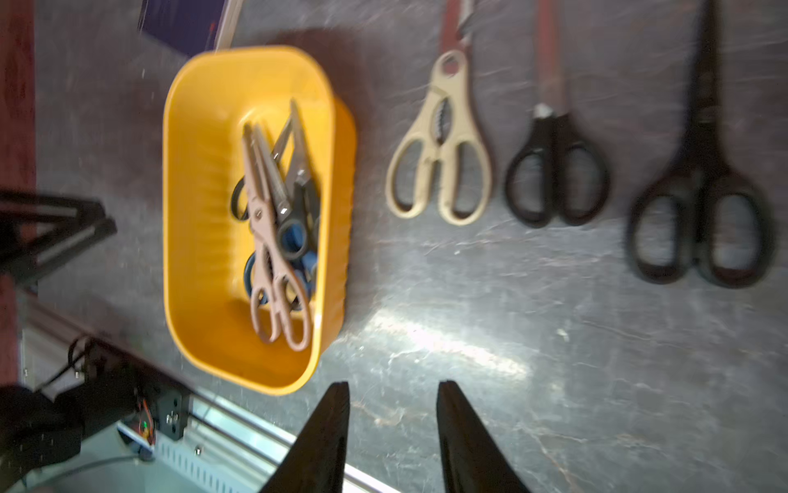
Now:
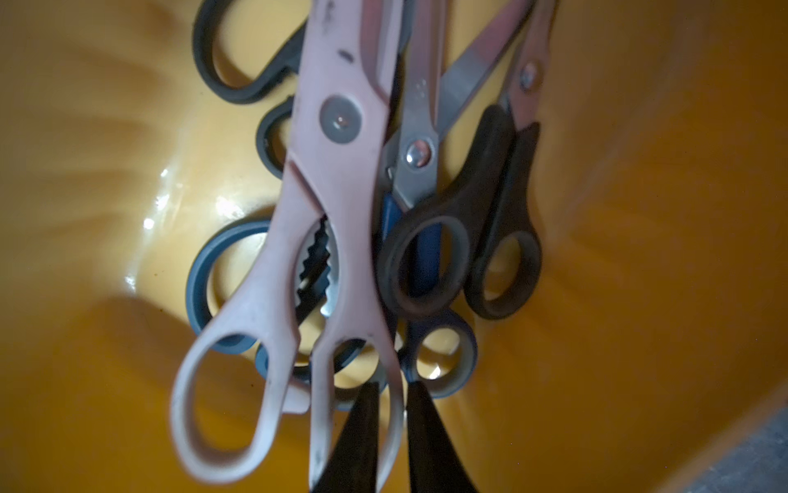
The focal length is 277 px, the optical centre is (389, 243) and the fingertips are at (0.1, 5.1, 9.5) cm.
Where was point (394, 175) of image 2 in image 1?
[279, 216]
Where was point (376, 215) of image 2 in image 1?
[279, 231]
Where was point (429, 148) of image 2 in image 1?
[286, 203]
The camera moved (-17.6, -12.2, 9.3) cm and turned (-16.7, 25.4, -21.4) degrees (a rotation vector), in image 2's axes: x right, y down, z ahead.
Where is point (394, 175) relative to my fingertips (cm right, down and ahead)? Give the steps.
In image 1: (279, 216)
Lens distortion: small
With the camera's turn undone = (279, 216) rotated by (16.7, -25.4, 21.4) degrees = (115, 12)
Disparity in x = 115 - 394 = -279 px
Pixels from centre = 115 - 389 = -274 px
Depth = (focal length * move right - pixels from centre * move ahead) / disparity = (277 * (-17.6) - (-274) * 9.3) / (-279) = (-4875.2 - (-2548.2)) / (-279) = -2327 / (-279) = 8.3 cm
Right of the camera ~ 0.2 cm
Down from the camera ~ -1.9 cm
Offset = (right, down, depth) - fingertips = (0.2, -1.9, 8.3) - (0.1, 5.1, 9.5) = (0.1, -7.0, -1.2) cm
Between the fingers? no
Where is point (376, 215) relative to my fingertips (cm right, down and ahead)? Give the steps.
In image 1: (279, 231)
Lens distortion: small
With the camera's turn undone = (279, 231) rotated by (16.7, -25.4, 21.4) degrees = (110, 35)
Disparity in x = 110 - 376 = -266 px
Pixels from centre = 110 - 389 = -279 px
Depth = (focal length * move right - pixels from centre * move ahead) / disparity = (277 * (-17.6) - (-279) * 9.3) / (-266) = (-4875.2 - (-2594.7)) / (-266) = -2280.5 / (-266) = 8.6 cm
Right of the camera = (x - centre x) * depth / focal length = (376 - 389) * 8.6 / 277 = -0.4 cm
Down from the camera = (y - centre y) * depth / focal length = (215 - 243) * 8.6 / 277 = -0.9 cm
Offset = (right, down, depth) - fingertips = (-0.4, -0.9, 8.6) - (0.1, 5.1, 9.5) = (-0.5, -6.0, -0.9) cm
Between the fingers? no
